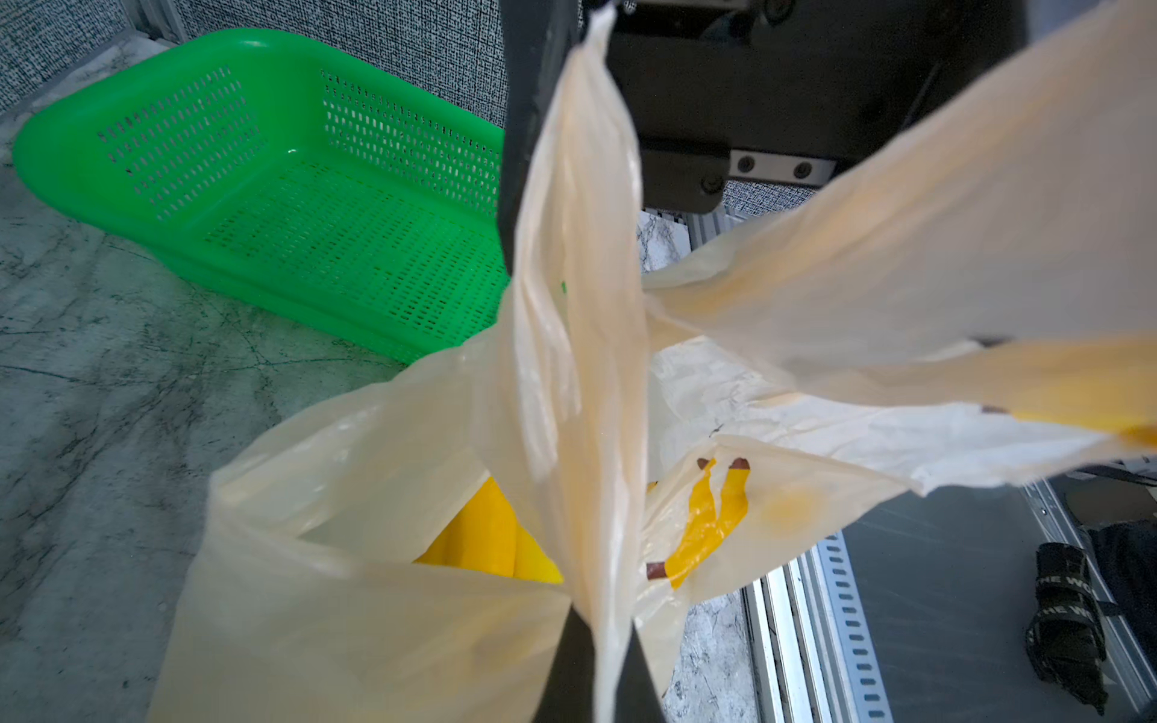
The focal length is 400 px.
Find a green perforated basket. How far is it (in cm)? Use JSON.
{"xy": [282, 187], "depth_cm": 40.5}
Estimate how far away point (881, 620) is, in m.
0.411
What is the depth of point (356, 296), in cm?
37.5
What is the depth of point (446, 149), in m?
0.424
